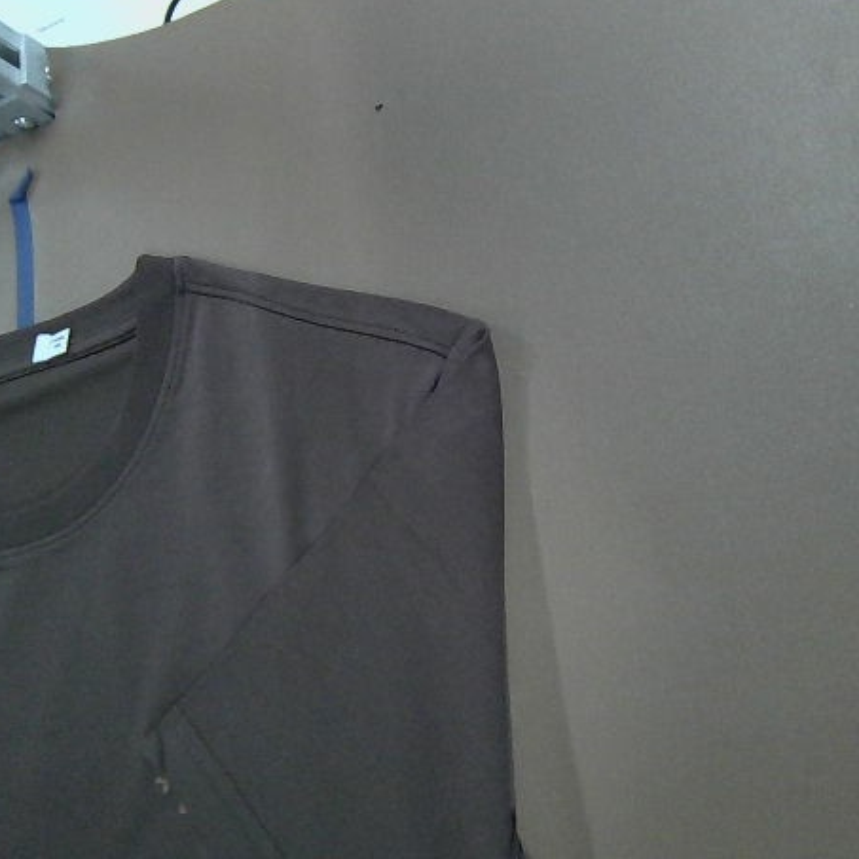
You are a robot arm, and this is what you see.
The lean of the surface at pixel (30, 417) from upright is 87°.
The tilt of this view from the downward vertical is 25°.
